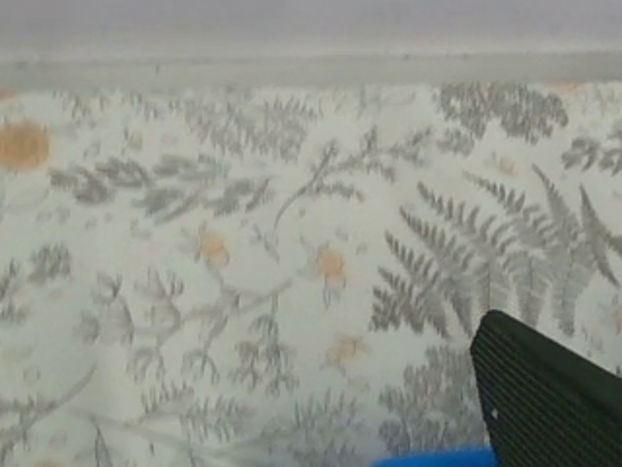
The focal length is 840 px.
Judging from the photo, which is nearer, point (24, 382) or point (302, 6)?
point (24, 382)

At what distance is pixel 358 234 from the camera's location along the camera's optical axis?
420mm

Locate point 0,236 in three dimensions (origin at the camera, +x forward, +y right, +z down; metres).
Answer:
(0.371, -0.142, 0.001)

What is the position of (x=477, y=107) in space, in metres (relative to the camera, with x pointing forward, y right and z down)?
(0.483, 0.093, -0.072)

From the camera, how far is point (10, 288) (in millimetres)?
360

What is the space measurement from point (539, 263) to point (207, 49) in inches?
8.26

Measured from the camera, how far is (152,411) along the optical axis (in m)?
0.350

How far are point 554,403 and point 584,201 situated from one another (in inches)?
14.70

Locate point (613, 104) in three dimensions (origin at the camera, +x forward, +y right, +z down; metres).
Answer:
(0.512, 0.179, -0.077)

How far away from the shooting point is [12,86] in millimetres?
413

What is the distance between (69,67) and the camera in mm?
427

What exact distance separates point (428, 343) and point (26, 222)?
196 mm

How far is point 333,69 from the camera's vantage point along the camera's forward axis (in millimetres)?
472

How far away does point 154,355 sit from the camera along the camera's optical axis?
362 millimetres

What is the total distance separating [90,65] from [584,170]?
0.278 meters

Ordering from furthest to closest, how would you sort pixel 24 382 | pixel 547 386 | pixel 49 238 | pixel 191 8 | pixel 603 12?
pixel 603 12 → pixel 191 8 → pixel 49 238 → pixel 24 382 → pixel 547 386

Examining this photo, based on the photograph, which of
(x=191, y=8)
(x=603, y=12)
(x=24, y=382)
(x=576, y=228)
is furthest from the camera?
(x=603, y=12)

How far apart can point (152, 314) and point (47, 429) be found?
6.8 cm

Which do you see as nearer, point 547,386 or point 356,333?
point 547,386

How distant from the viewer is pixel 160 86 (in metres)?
0.435

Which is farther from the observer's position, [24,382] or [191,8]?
[191,8]

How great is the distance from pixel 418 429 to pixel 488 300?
79mm

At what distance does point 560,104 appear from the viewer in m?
0.501
